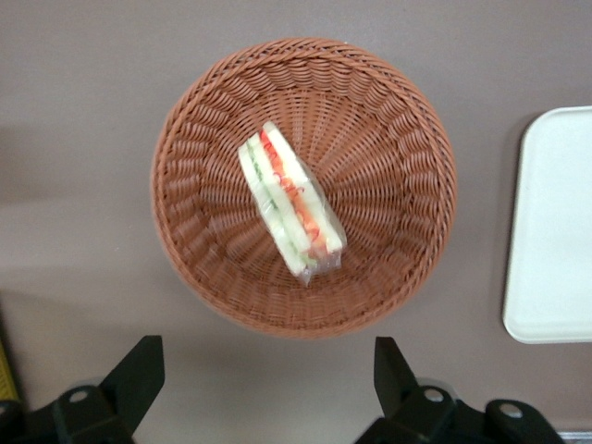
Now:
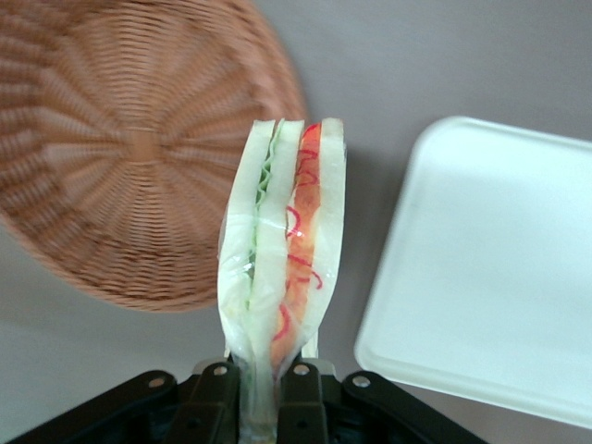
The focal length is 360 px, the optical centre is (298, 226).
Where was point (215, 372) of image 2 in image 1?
on the gripper
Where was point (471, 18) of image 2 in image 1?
[546, 34]
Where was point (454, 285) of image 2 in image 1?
[577, 246]
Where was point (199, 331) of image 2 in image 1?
[358, 349]
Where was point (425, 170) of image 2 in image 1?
[532, 158]
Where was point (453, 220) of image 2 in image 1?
[565, 192]
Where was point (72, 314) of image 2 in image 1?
[239, 364]
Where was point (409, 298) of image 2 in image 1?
[540, 268]
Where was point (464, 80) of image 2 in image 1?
[550, 80]
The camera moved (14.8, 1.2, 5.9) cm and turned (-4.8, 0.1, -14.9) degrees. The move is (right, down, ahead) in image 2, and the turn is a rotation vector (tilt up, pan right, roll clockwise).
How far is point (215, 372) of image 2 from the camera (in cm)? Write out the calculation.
Match in image 1: it moves with the camera, so can't triangulate
Depth: about 11.5 cm
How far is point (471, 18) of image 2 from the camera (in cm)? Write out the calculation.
Match in image 1: (546, 34)
Lens distortion: small
Without the rotation = (546, 34) rotated by (4.8, -0.1, 14.9) degrees = (602, 69)
Parallax in x = 602 - 471 = 131 px
Pixels from centre = 602 - 298 = 304 px
Depth = (focal length * move right - pixels from centre * move ahead) / parallax = (360 * 14.8 - 304 * 5.9) / 131 = (5328 - 1793.6) / 131 = 3534.4 / 131 = 27.0 cm
